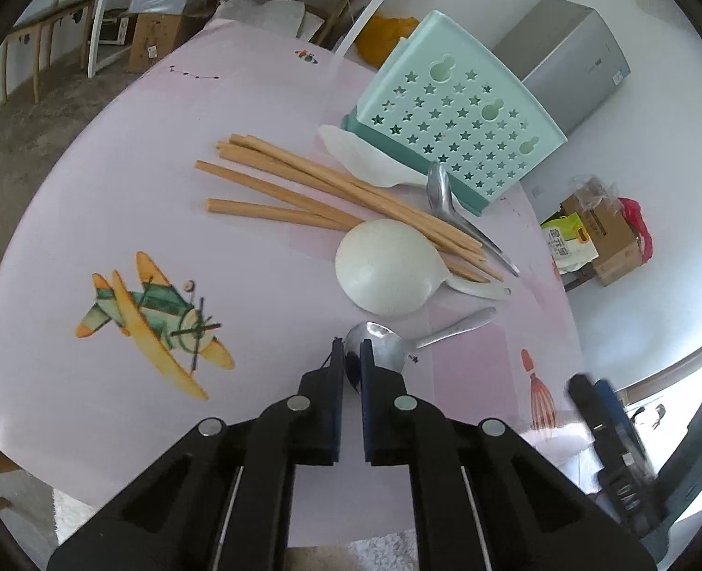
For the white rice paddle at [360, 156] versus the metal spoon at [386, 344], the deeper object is the white rice paddle.
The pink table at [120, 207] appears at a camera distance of 4 inches.
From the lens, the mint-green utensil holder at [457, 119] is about 8 inches away.
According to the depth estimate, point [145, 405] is 3 inches from the camera.
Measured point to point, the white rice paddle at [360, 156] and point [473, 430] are 9 inches apart.
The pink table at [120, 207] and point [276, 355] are 4 inches apart.
